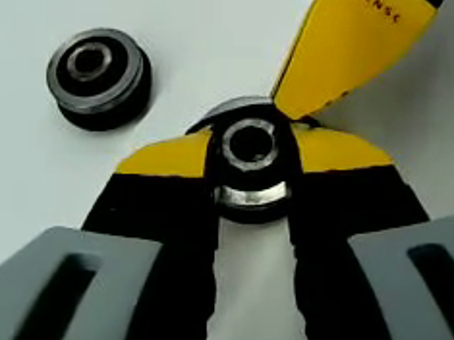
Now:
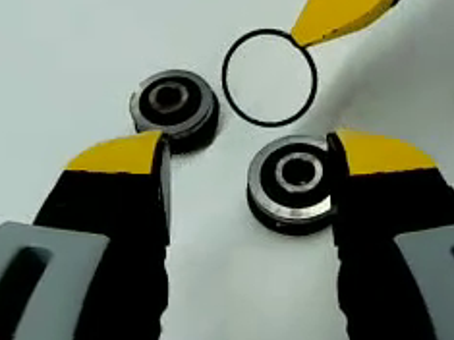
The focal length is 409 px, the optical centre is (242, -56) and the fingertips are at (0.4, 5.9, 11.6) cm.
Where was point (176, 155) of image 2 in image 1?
[106, 132]
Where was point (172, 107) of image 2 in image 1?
[94, 73]
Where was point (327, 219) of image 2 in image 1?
[282, 208]
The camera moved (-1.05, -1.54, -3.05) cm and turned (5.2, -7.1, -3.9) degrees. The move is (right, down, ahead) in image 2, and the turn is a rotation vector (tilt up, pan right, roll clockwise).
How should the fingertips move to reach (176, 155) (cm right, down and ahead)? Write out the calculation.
In image 1: (106, 132)
Lens distortion: too large to triangulate
Estimated depth ≈ 17.5 cm
Right of the camera ≈ -3.2 cm
Down from the camera ≈ 10.1 cm
Offset = (right, down, depth) - fingertips = (-3.2, 10.1, 17.5) - (0.4, 5.9, 11.6) = (-3.6, 4.2, 5.9) cm
Between the fingers? no
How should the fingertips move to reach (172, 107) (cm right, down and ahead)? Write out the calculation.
In image 1: (94, 73)
Lens distortion: too large to triangulate
Estimated depth ≈ 17.7 cm
Right of the camera ≈ -3.2 cm
Down from the camera ≈ 7.5 cm
Offset = (right, down, depth) - fingertips = (-3.2, 7.5, 17.7) - (0.4, 5.9, 11.6) = (-3.6, 1.6, 6.1) cm
Between the fingers? no
